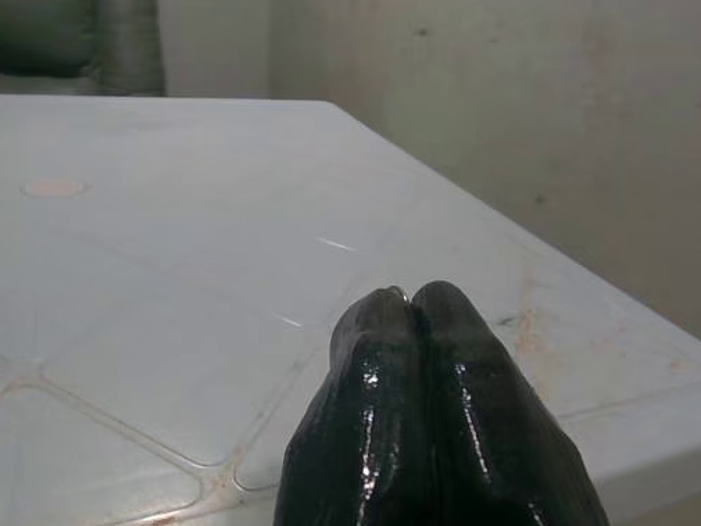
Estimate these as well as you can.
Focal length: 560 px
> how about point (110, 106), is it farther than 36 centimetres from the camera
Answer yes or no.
Yes.
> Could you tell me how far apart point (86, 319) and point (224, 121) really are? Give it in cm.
59.4 centimetres.
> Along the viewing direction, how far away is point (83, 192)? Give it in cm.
47.9 centimetres.
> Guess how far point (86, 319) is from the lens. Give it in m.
0.312 metres.
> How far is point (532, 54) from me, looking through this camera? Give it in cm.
81.9 centimetres.
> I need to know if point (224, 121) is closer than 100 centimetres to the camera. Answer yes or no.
Yes.
